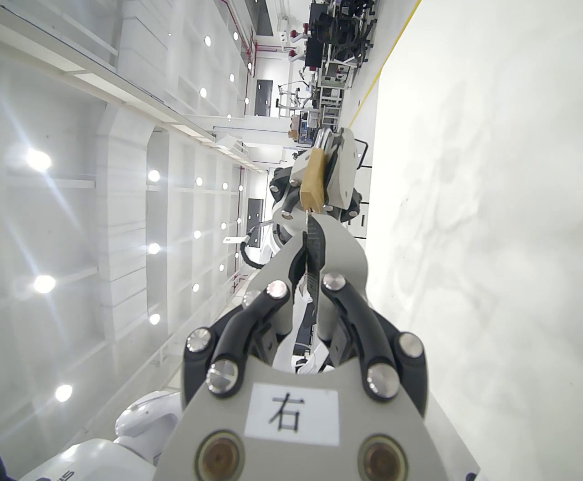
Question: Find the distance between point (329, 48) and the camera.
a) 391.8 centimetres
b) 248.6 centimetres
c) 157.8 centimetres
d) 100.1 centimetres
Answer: a) 391.8 centimetres

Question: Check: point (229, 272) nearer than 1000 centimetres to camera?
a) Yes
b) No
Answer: a) Yes

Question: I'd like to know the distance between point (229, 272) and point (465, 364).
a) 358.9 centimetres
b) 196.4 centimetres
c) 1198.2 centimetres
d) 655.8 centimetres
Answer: d) 655.8 centimetres

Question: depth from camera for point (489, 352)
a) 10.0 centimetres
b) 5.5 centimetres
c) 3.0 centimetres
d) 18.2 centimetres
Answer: d) 18.2 centimetres

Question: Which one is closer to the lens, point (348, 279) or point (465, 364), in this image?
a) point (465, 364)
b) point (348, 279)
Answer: b) point (348, 279)

